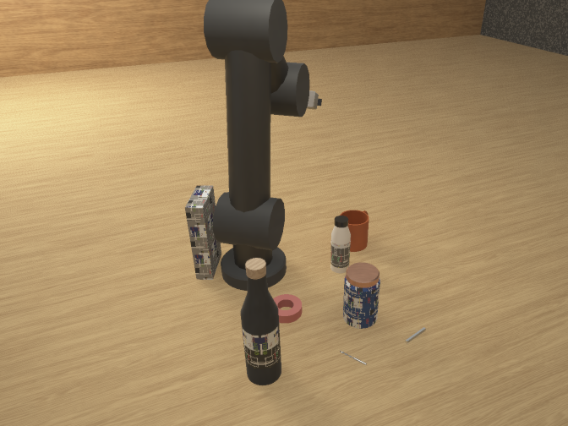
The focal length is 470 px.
Is the camera closer to the jar seen at (361, 295) than to the spot at pixel (126, 116)?
Options: No | Yes

Yes

What's the difference between how far the bottle seen at (340, 245) is and how far the spot at pixel (362, 306) is from the camera?
Options: 14.9 centimetres | 9.9 centimetres | 22.4 centimetres

14.9 centimetres

If you measured from the camera, would the spot at pixel (177, 215) or the spot at pixel (343, 244) be closer?
Options: the spot at pixel (343, 244) | the spot at pixel (177, 215)

the spot at pixel (343, 244)

The spot at pixel (345, 259) or the spot at pixel (266, 368), farther from camera?
Options: the spot at pixel (266, 368) | the spot at pixel (345, 259)

the spot at pixel (345, 259)

